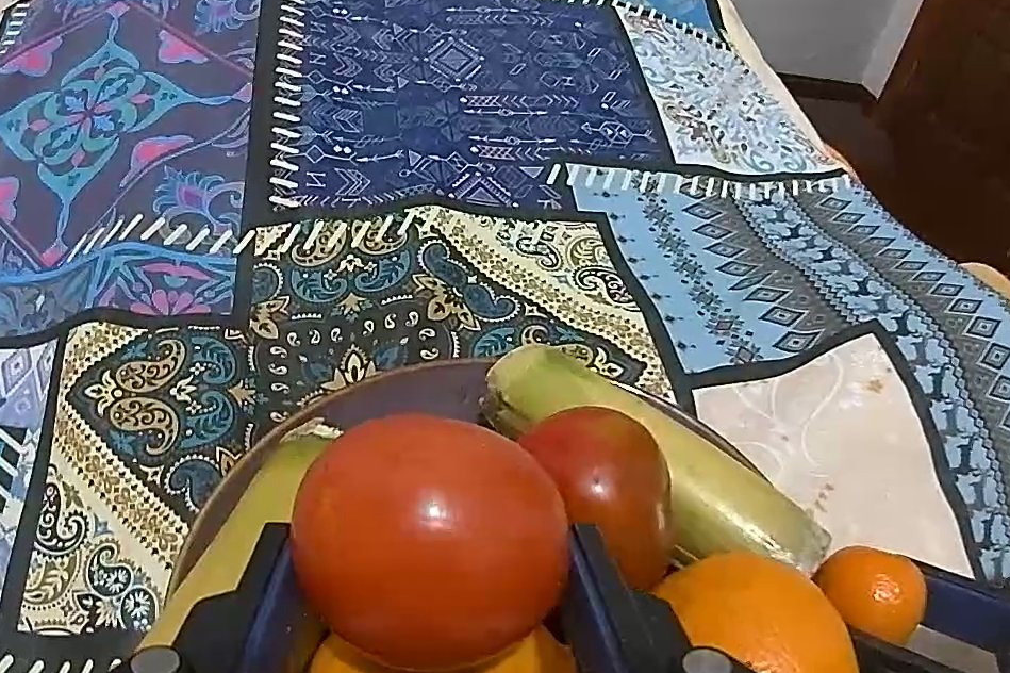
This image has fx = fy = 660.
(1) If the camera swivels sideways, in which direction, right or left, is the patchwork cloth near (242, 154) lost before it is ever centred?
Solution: right
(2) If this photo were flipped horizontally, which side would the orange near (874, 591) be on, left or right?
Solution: left
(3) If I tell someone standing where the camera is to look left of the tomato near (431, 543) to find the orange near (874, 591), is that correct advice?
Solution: no
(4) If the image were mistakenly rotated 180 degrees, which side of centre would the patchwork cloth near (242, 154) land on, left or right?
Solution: right
